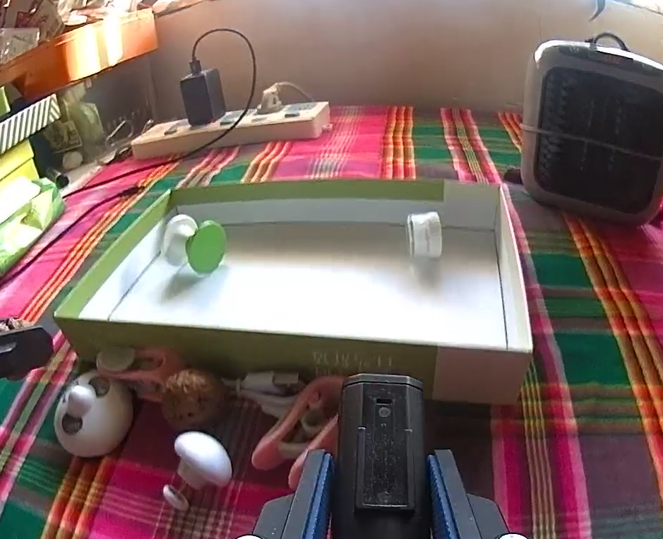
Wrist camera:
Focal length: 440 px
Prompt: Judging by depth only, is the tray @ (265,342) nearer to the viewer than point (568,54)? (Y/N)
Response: Y.

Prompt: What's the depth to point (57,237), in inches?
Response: About 14.6 in.

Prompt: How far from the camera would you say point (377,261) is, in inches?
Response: About 10.3 in.

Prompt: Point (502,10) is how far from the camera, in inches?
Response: About 18.9 in.

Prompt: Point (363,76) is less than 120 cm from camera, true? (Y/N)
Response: Y.

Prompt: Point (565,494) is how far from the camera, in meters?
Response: About 0.132 m.

